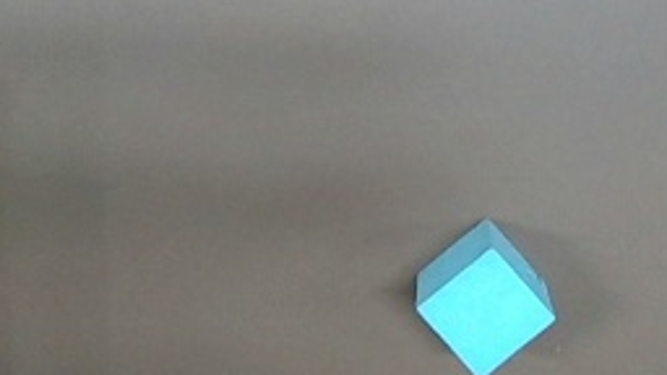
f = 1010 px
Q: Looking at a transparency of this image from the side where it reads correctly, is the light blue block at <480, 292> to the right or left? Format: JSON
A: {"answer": "right"}
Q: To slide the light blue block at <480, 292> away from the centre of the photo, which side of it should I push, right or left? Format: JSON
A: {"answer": "left"}
